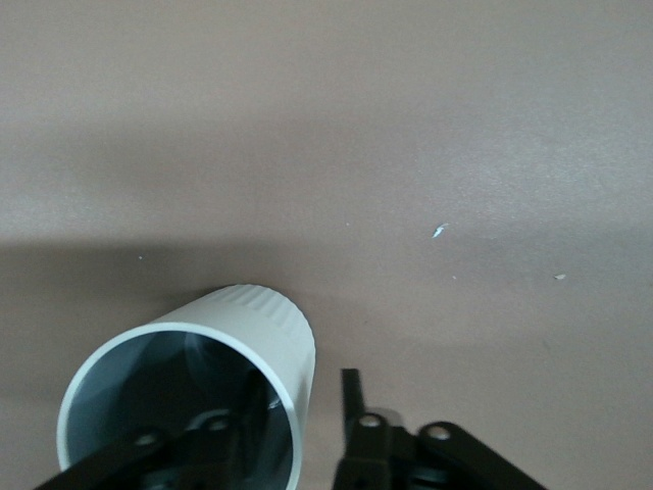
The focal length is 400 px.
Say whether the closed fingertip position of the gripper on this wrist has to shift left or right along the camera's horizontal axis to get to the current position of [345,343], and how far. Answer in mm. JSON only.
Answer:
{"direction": "right", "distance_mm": 20}

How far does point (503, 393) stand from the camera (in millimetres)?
212

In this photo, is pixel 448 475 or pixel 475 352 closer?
pixel 448 475

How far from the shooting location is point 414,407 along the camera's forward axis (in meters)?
0.215

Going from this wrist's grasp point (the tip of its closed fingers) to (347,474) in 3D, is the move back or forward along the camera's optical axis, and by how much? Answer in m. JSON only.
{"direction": "back", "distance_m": 0.076}

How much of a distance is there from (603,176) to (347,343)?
0.522 ft

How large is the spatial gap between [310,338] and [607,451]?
0.172 m

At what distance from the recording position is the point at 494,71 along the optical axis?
0.657 feet

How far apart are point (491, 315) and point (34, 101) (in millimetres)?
276

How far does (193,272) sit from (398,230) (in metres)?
0.114

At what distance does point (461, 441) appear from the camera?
0.105m

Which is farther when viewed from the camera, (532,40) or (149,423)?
(532,40)

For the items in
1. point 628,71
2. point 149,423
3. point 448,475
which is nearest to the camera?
point 448,475

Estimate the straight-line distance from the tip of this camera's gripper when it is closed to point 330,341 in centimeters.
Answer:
5.3

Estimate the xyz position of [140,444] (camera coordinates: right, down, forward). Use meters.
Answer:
(-0.051, 0.054, 0.106)

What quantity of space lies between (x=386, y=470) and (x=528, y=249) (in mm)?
156

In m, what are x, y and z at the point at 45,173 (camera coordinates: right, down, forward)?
(-0.159, -0.041, 0.219)

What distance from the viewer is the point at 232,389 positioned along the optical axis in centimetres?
21.0

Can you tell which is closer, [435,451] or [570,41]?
[435,451]

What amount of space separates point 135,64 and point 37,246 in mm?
116

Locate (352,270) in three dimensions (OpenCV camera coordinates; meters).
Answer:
(0.013, 0.013, 0.212)

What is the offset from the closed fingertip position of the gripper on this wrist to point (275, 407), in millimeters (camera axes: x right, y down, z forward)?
(-13, 12, 11)

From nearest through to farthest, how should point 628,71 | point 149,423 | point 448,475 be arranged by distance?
point 448,475 → point 149,423 → point 628,71

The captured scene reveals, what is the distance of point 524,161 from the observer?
0.203 meters

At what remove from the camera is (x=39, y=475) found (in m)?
0.232

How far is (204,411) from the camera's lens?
19.6cm

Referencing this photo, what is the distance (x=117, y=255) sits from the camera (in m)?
0.220
